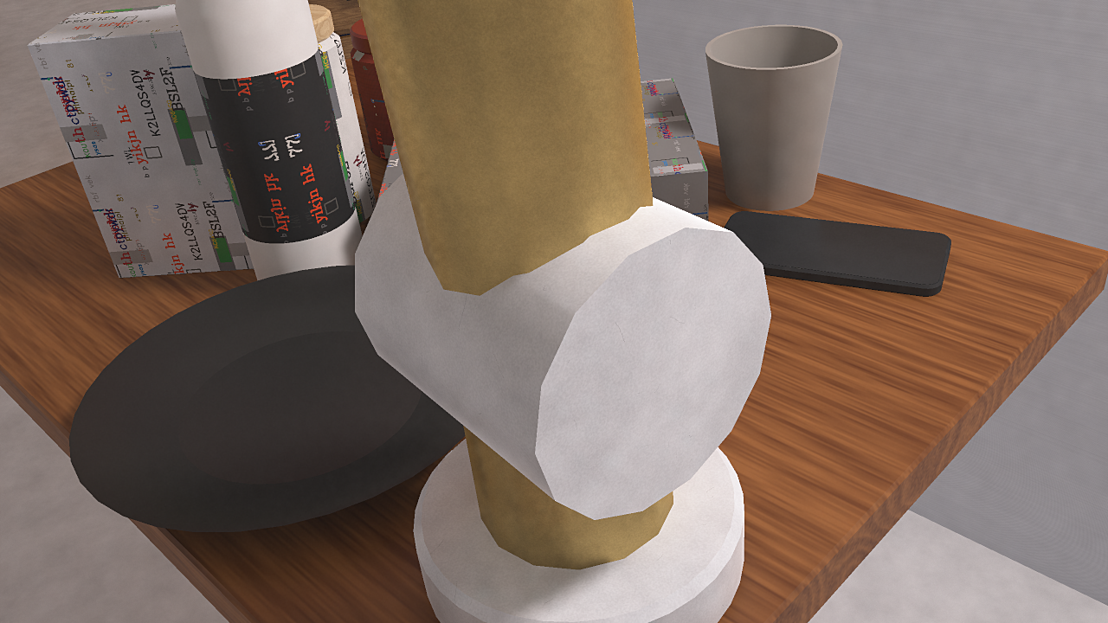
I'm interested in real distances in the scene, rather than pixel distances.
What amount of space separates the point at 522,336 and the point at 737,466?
0.690 ft

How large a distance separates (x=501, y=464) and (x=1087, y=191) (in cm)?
77.9

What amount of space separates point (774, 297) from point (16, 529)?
1.25 m

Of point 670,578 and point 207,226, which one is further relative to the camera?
point 207,226

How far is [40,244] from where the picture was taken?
759mm

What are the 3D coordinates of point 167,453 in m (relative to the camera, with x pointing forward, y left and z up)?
(0.518, 0.203, -0.075)

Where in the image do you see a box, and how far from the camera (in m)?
(141, 141), 0.641 m

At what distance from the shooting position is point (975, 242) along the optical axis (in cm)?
62.9

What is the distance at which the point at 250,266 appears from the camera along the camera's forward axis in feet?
2.27

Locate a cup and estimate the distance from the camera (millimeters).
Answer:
(772, 111), 640 millimeters

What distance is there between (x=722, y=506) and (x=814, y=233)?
286mm

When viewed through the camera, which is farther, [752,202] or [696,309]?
[752,202]

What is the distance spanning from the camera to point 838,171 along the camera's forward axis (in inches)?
43.78

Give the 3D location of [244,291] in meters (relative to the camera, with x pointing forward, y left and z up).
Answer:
(0.626, 0.196, 0.013)

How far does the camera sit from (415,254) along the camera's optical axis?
35.0cm

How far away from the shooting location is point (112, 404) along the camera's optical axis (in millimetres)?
543

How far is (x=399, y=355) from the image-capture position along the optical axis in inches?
14.57

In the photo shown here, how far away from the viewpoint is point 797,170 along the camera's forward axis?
671 millimetres

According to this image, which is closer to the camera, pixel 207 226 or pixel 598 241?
pixel 598 241
